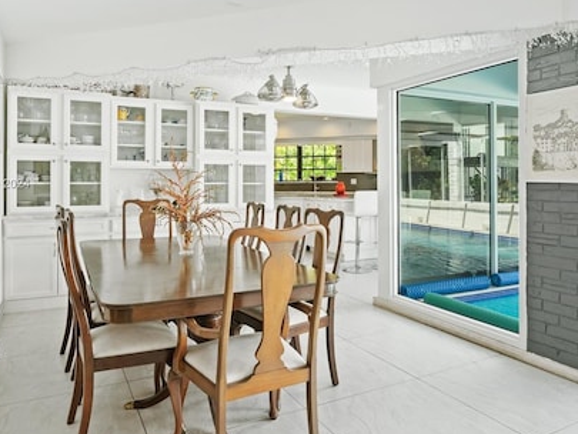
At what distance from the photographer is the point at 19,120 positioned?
4.64 meters

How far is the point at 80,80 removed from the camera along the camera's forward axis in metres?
4.12

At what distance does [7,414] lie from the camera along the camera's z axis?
2.61 m

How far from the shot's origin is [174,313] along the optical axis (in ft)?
6.72

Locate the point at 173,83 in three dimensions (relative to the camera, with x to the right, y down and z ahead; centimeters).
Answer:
(-127, -147, 520)

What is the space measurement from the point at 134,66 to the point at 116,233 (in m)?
1.98

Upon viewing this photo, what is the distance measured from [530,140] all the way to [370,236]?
171 inches

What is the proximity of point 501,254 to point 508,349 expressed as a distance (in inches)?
59.1

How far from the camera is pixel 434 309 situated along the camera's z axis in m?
4.08

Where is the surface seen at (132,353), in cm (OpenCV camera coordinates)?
(-72, 62, 226)

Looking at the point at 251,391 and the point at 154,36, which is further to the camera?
the point at 154,36

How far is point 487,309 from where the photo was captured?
4.16 metres

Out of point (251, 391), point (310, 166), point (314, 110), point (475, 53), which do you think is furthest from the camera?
point (310, 166)

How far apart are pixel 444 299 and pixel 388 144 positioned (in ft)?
5.00

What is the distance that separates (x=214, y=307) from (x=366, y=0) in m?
2.25

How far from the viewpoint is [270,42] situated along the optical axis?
3.36 meters

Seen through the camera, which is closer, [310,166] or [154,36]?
[154,36]

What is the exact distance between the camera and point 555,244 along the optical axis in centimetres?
300

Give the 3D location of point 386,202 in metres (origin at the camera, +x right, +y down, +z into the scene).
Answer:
(0.95, -0.15, 4.61)

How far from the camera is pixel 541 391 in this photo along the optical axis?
9.18 feet

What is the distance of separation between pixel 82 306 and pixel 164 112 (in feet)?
12.0

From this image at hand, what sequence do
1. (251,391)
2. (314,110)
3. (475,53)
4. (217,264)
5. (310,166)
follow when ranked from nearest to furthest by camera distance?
(251,391), (217,264), (475,53), (314,110), (310,166)

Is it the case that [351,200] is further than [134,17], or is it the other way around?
[351,200]
